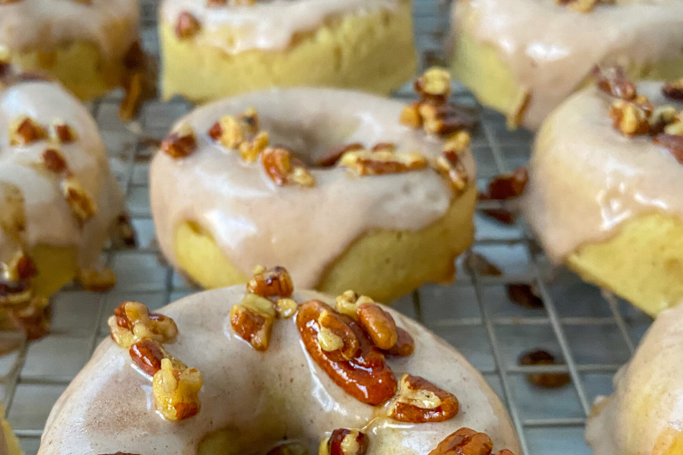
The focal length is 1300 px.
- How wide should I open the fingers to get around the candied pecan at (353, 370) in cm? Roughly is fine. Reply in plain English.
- That'd be about 1 cm.
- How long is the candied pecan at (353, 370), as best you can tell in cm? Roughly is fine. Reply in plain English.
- Approximately 2 cm.
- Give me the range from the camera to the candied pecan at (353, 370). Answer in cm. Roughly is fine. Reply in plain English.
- That's 22 cm.
